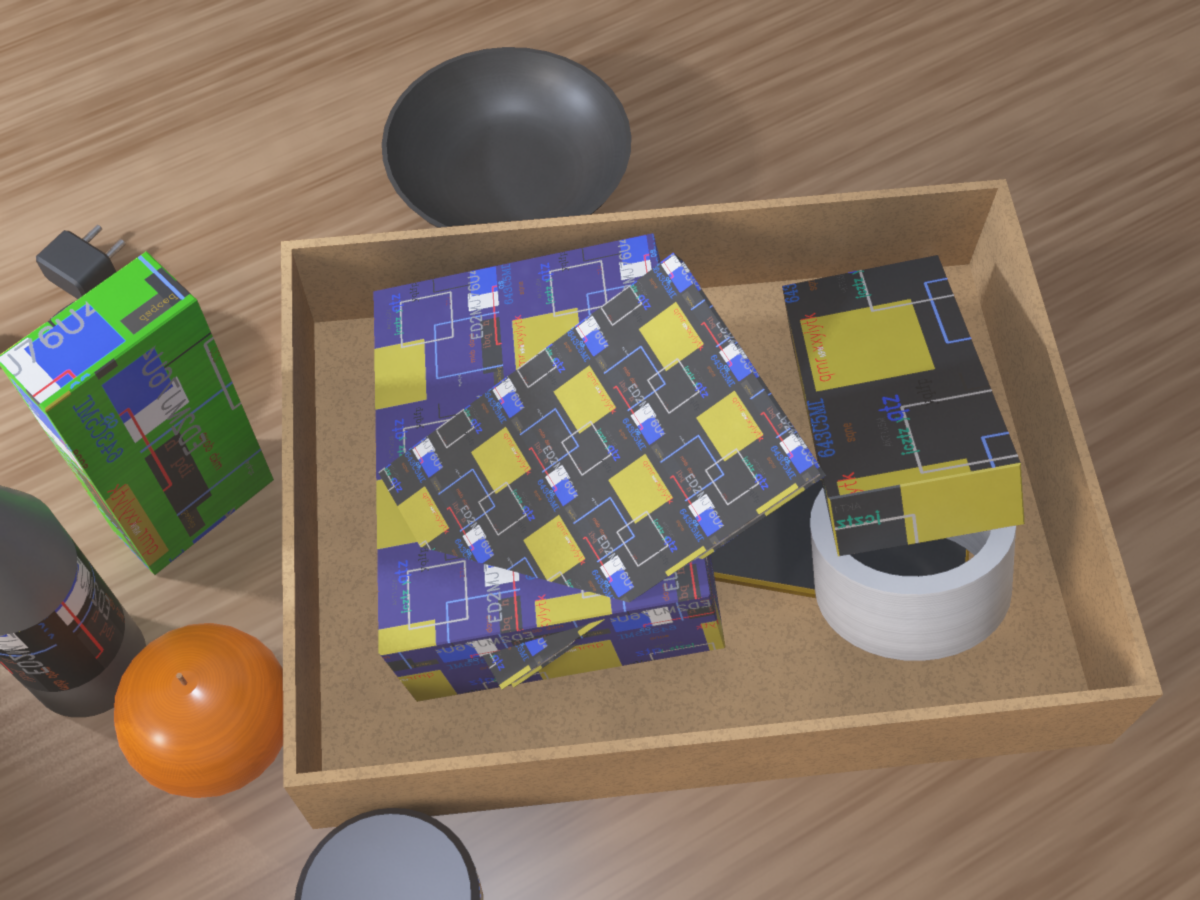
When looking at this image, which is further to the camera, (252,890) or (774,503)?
(252,890)

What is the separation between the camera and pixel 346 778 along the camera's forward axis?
646 millimetres

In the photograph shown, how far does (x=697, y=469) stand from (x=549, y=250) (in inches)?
8.28

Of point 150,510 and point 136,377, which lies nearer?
point 136,377

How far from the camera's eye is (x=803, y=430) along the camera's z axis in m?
0.81

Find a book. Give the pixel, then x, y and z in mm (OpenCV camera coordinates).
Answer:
(607,456), at (3, 3, 669)

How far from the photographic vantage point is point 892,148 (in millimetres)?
914

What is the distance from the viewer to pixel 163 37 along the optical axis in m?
0.96

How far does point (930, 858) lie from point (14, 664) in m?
0.44

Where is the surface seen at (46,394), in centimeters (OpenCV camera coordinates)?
(-23.7, -2.4, 62.3)

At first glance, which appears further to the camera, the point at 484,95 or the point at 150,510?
the point at 484,95

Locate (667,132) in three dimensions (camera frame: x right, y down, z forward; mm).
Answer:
(43, -201, 920)

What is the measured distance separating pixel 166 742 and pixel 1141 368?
0.57 m

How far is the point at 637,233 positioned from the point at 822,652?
249 mm

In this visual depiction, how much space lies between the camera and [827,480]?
2.224 ft

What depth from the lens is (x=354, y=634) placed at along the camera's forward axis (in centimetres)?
75.5

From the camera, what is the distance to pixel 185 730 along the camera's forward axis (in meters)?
0.66

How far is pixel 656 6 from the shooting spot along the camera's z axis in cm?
97.2
